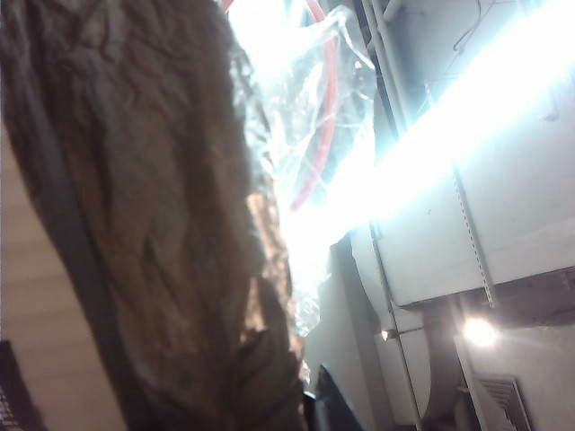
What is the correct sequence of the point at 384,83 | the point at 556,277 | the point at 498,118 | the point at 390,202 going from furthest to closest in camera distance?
the point at 384,83, the point at 390,202, the point at 556,277, the point at 498,118

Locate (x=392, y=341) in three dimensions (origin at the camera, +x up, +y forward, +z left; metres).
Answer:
(-1.397, 4.568, -1.083)

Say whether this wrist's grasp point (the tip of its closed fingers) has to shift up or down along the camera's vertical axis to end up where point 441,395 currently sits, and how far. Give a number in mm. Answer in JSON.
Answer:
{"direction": "down", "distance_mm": 1836}

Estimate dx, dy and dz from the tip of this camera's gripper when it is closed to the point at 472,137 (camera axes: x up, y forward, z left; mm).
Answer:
(560, 2611, -1177)

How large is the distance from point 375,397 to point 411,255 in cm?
228.0

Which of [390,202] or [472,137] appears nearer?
[472,137]

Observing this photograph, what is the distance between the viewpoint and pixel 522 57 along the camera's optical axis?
85.90 inches

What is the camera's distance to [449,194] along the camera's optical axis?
10.038ft

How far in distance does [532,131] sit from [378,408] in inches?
157.29

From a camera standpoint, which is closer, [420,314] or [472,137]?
[472,137]

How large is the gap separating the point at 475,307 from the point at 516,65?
211.5 cm

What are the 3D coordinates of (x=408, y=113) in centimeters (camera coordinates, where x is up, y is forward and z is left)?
(109.5, 433.5, -119.9)

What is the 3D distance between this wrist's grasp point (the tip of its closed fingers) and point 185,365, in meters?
0.018

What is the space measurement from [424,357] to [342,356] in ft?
3.809

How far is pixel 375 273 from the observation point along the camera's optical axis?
184.70 inches

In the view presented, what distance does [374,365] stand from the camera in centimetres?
513.4

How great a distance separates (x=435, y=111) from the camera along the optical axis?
3.016 metres

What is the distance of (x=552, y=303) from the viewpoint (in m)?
2.956

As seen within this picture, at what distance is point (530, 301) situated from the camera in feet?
10.192

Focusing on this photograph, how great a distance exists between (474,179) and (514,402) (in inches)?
74.71

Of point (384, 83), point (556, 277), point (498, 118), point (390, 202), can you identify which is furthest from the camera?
point (384, 83)

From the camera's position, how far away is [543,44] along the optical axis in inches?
79.85

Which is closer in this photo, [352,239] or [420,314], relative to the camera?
[420,314]

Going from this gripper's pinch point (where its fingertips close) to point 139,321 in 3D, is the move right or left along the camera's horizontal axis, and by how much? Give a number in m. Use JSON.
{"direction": "left", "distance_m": 0.023}

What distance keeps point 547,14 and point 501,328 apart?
233.5 cm

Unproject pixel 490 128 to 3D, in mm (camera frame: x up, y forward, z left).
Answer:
(541, 2520, -1203)

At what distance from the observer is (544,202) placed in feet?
7.385
